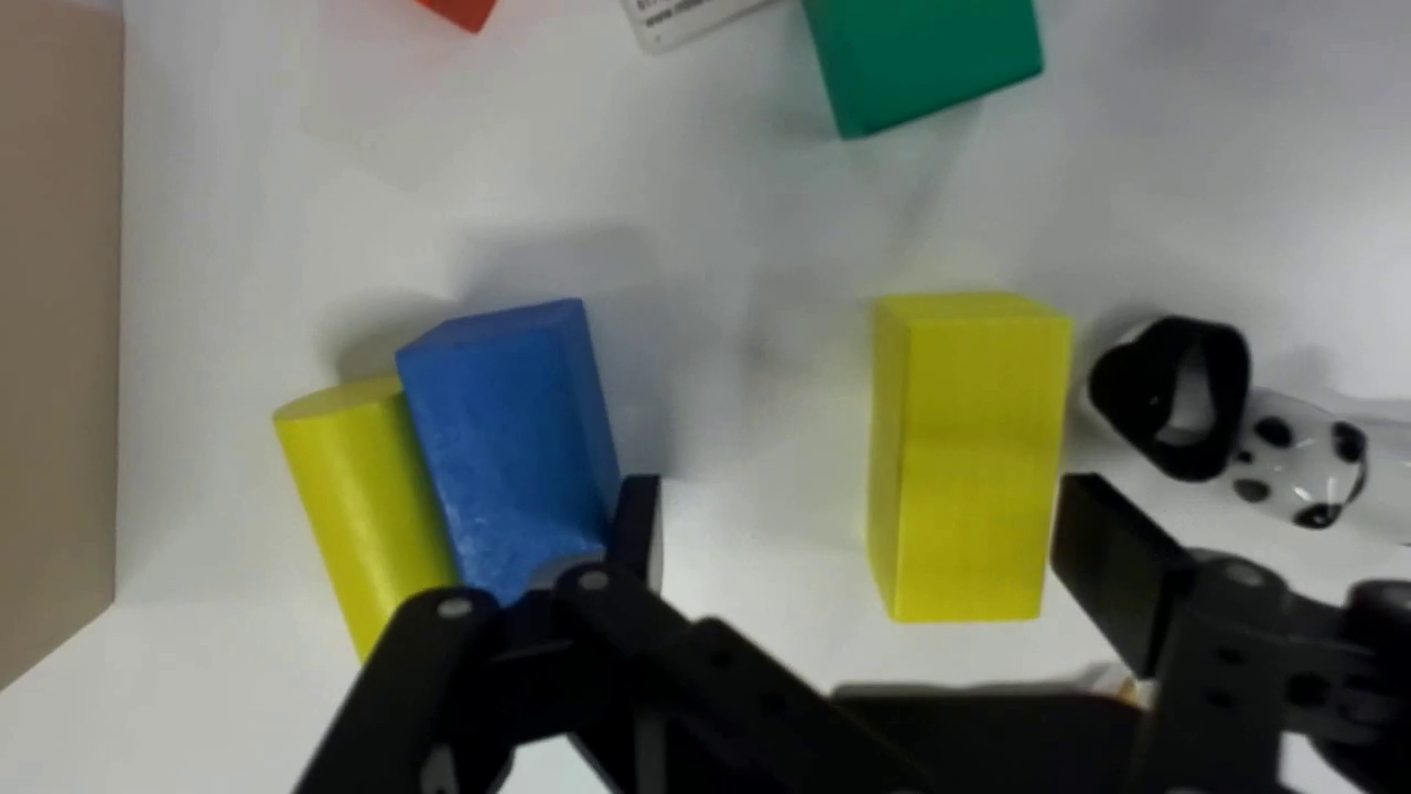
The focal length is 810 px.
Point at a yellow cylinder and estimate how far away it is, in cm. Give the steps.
Position in the image: (363, 486)
Endpoints: (314, 536), (434, 493)
Size in the image = sqrt((434 - 314)^2 + (536 - 493)^2) = 127 px
Actual size: about 2.4 cm
Distance from the camera = focal length * actual size / size in the image = 810 * 2.4 / 127 = 15.3 cm
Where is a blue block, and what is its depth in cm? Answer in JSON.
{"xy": [496, 451], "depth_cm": 14.3}
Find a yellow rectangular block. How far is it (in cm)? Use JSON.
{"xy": [982, 463], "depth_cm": 13.9}
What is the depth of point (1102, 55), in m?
0.152
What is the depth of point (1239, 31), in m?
0.150
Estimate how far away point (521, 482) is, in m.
0.145
